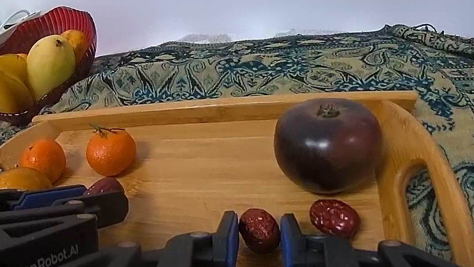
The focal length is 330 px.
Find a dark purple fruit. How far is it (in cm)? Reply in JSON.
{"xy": [326, 141], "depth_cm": 17.9}
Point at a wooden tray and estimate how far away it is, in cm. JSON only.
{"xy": [205, 159], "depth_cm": 24.4}
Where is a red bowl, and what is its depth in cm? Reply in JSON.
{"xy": [56, 21], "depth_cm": 48.5}
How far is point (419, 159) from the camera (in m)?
0.178
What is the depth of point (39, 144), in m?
0.235
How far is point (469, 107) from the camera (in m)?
0.270
